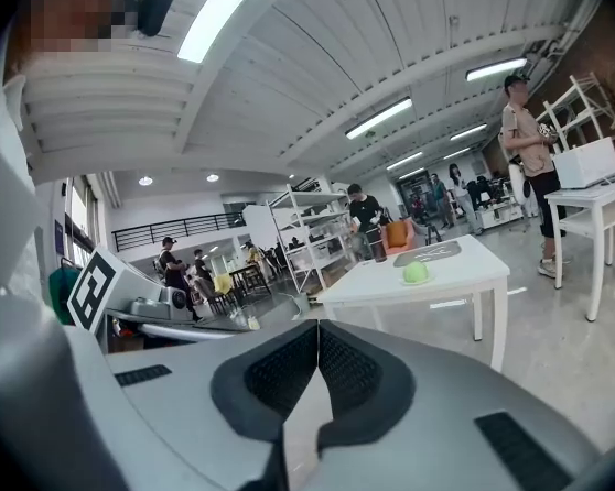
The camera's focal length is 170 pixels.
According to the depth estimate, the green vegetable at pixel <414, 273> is 0.55 m from the camera.
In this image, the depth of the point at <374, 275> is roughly 0.86 m.
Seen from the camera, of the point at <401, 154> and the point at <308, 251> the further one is the point at <401, 154>.
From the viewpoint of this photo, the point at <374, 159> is 4.43 m away.
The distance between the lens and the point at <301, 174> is 3.84 m.
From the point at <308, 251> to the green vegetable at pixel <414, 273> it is 2.11 m.
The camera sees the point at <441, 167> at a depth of 4.40 m.
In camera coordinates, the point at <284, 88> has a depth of 1.57 m.
